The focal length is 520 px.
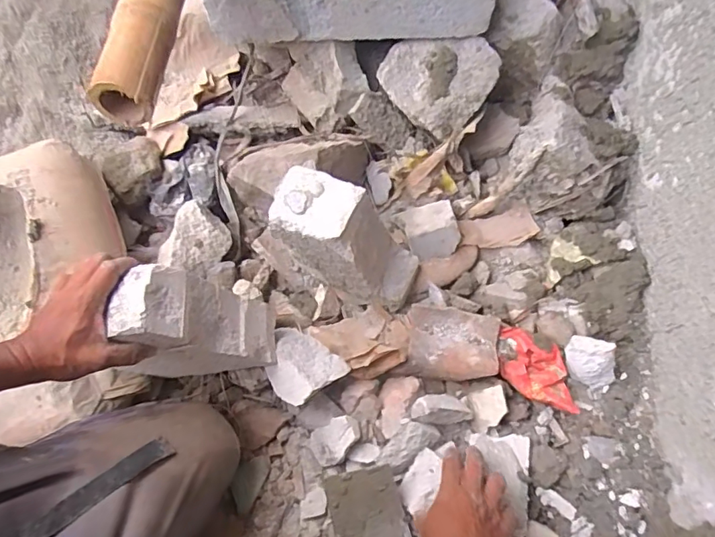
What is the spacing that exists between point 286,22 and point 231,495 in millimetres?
640

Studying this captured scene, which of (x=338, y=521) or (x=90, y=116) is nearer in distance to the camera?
(x=338, y=521)

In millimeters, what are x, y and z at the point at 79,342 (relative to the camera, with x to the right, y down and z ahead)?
(-265, 70, 495)

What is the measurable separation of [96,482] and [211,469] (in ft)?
0.407

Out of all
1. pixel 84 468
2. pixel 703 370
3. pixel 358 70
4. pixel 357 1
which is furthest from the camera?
pixel 358 70

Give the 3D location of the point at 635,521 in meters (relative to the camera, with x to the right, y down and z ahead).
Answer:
(0.334, 0.304, 0.625)

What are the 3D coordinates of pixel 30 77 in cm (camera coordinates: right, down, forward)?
(-51.5, -30.1, 82.0)

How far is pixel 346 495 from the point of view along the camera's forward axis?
0.621 meters

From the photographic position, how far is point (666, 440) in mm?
615

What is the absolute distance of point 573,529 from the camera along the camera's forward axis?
0.624 m

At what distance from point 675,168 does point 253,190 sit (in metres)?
0.552

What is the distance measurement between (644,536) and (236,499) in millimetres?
497

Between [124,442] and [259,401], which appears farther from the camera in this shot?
[259,401]

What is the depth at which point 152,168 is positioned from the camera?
79.5 centimetres

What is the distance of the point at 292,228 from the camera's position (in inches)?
22.89

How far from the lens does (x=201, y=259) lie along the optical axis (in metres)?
0.734

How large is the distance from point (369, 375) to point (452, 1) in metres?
0.502

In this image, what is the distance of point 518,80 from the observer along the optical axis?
2.687 feet

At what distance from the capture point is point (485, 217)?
2.564ft

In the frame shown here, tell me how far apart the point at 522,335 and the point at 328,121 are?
0.413 metres

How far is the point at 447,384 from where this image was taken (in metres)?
0.698

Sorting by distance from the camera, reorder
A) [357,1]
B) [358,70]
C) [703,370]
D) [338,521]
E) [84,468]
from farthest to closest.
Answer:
[358,70] > [357,1] > [338,521] > [703,370] > [84,468]

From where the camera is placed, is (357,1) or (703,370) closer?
(703,370)
